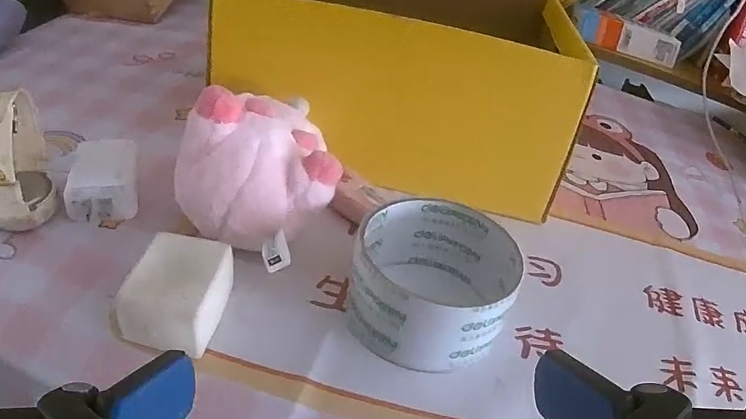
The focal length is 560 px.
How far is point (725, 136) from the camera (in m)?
0.590
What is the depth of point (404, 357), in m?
0.253
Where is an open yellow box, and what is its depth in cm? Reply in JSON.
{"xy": [395, 77], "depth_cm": 32.5}
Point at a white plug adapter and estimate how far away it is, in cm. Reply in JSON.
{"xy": [100, 180], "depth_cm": 29.8}
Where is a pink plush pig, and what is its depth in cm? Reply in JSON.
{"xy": [248, 167], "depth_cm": 26.5}
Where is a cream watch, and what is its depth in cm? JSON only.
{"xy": [8, 159], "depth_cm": 24.9}
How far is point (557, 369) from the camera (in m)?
0.119
